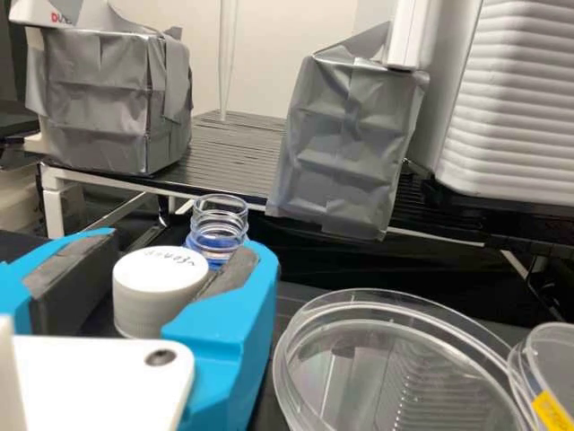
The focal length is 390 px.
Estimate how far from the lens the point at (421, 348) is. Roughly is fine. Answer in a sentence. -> The point at (421, 348) sits 17 cm from the camera.
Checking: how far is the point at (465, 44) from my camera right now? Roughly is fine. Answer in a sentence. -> The camera is separated from the point at (465, 44) by 27 cm.
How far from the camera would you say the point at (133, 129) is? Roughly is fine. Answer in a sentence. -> From where the picture was taken, the point at (133, 129) is about 32 cm away.
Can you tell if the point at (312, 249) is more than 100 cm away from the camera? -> No.
